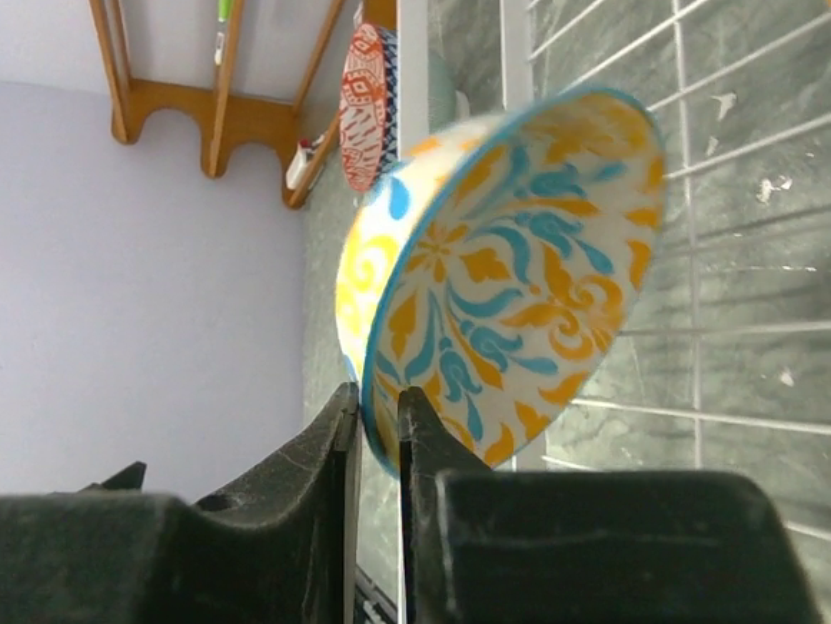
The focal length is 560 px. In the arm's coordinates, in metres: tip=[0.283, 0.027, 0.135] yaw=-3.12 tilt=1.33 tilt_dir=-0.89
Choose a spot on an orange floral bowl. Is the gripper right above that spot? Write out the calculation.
Orange floral bowl: at (499, 249)
Spot straight below the gripper: (760, 371)
Offset right in the picture ≈ -0.020 m
Offset up in the picture ≈ 0.041 m
Picture right, in the arm's axes = (cos(yaw), sin(yaw)) = (cos(-3.12), sin(-3.12)) = (-1.000, -0.022)
Picture up, in the arm's axes = (-sin(yaw), cos(yaw)) = (0.022, -1.000)
Move = offset right × picture right + offset up × picture up = -0.020 × (-1.000, -0.022) + 0.041 × (0.022, -1.000) = (0.021, -0.041) m
Target = tip + move = (0.283, 0.027) + (0.021, -0.041) = (0.304, -0.014) m
Distance to move = √(0.021² + (-0.041)²) = 0.046 m
Lined up (within 0.02 m)? 0.046 ≥ 0.02, so no
